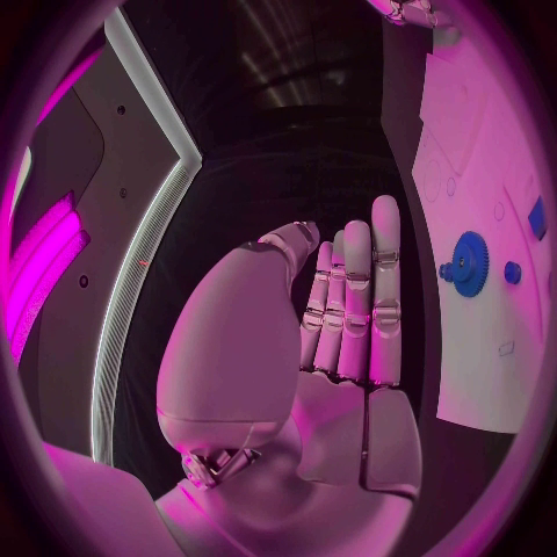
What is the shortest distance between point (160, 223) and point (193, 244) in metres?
0.556

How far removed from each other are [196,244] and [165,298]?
37.4 centimetres

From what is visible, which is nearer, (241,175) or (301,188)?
(301,188)

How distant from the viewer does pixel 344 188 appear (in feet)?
2.402

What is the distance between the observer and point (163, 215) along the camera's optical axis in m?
1.140

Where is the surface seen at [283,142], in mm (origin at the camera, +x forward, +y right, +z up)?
(1028, 22, 843)

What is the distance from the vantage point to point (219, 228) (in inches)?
35.99

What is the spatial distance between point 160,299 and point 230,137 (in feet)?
4.392

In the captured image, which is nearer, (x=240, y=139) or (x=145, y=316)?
(x=145, y=316)

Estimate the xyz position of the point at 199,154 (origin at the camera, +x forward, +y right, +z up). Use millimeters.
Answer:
(1345, -879, 1070)

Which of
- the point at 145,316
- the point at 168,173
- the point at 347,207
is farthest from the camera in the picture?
the point at 168,173

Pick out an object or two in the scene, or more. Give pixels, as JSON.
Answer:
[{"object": "blue gear", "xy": [468, 262]}]

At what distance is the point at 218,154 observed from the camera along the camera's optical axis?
1.309 m

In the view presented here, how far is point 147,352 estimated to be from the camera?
2.679 ft

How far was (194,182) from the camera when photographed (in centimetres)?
127.5

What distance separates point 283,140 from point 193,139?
3.426 feet

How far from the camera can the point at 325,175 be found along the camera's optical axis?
2.613 ft

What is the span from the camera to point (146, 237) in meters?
1.046
